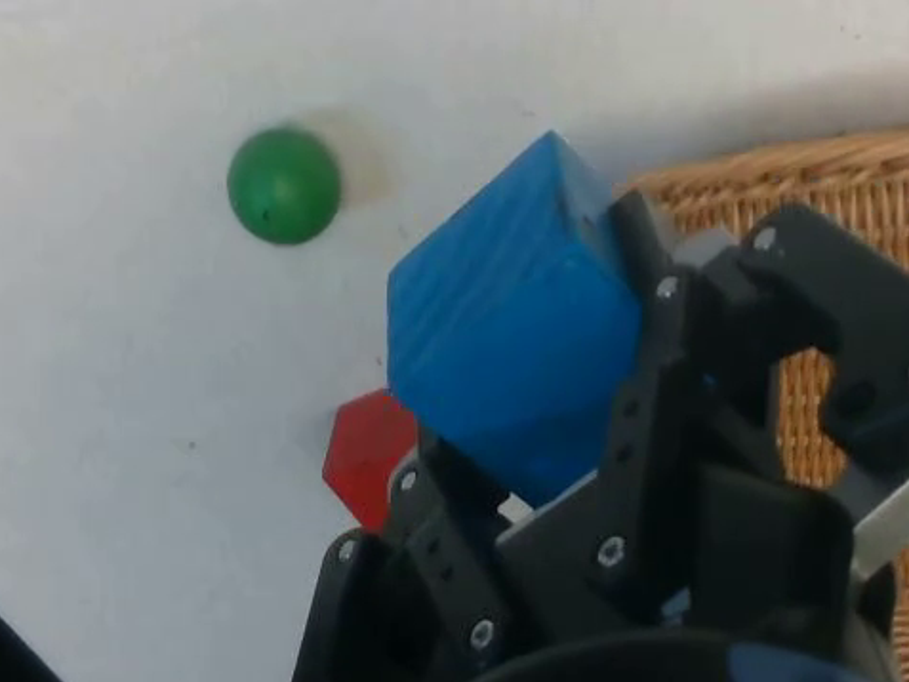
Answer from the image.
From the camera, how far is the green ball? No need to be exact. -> about 17 in
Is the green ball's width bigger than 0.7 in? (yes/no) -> yes
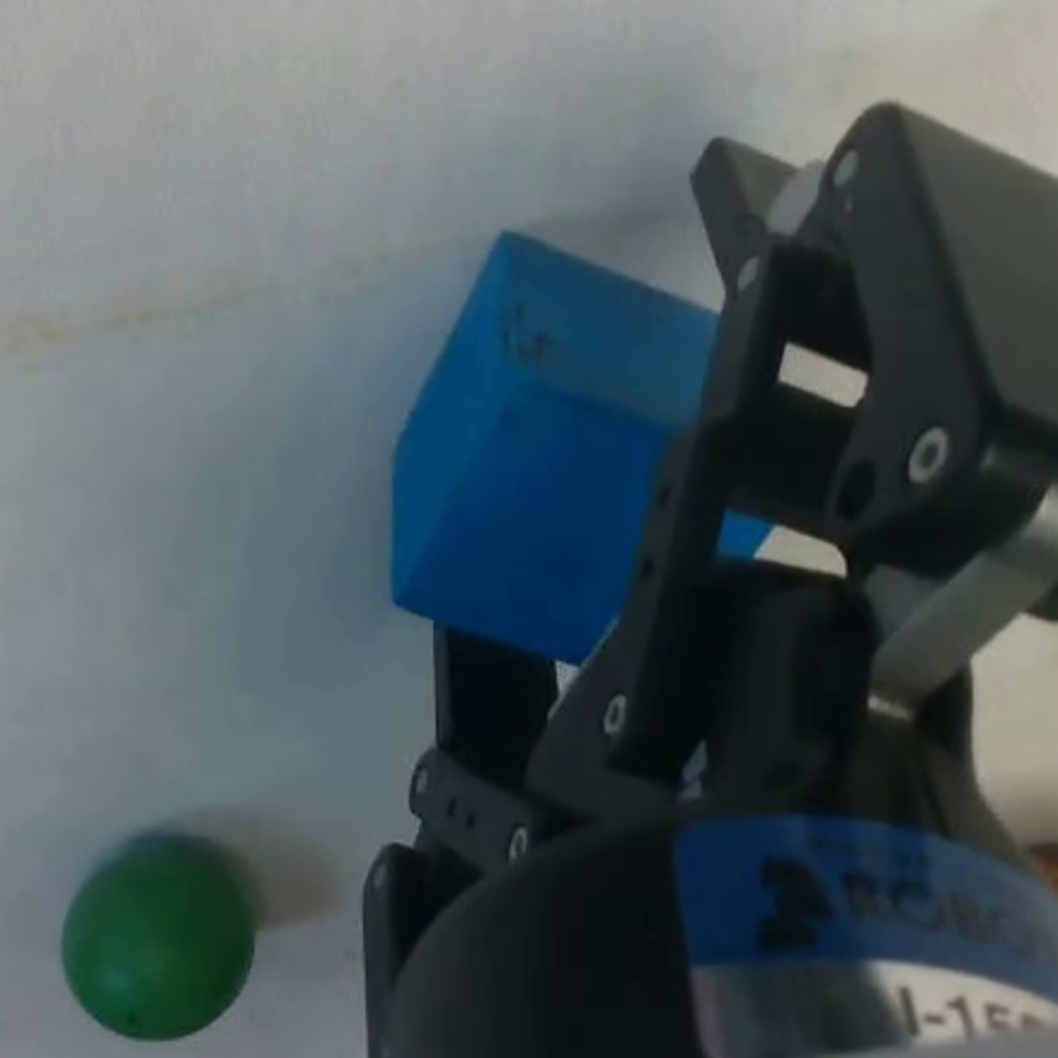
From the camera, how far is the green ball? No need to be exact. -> about 13 in
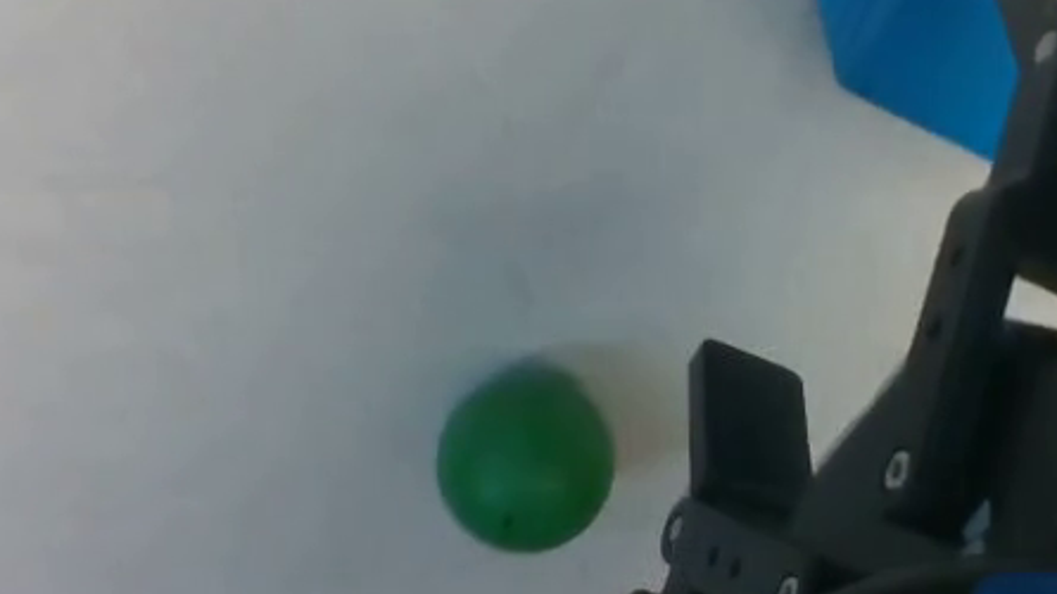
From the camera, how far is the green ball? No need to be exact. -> about 13 in
